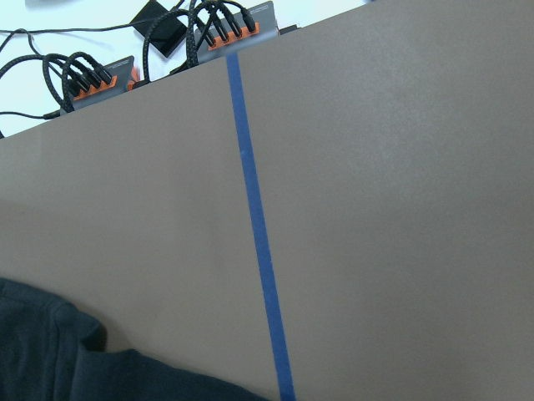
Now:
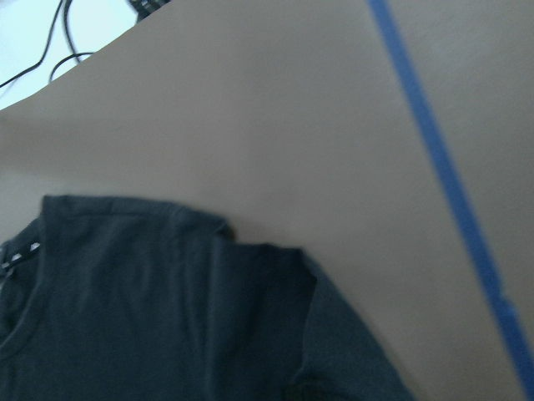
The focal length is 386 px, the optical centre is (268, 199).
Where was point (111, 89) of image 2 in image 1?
out of view
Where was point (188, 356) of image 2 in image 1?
out of view
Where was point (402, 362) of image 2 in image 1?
out of view
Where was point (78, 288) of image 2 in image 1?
out of view
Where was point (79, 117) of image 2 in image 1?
out of view
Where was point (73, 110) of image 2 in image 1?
out of view
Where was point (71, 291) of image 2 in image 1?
out of view
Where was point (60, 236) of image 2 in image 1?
out of view
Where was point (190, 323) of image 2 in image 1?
out of view
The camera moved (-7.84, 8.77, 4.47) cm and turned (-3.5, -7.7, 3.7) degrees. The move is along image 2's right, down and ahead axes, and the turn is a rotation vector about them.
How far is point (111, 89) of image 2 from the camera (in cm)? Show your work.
Match in image 1: out of view, so can't triangulate
Depth by eye ≈ 33.5 cm
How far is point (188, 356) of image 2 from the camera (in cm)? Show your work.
Match in image 1: out of view, so can't triangulate
Depth by eye ≈ 26.6 cm
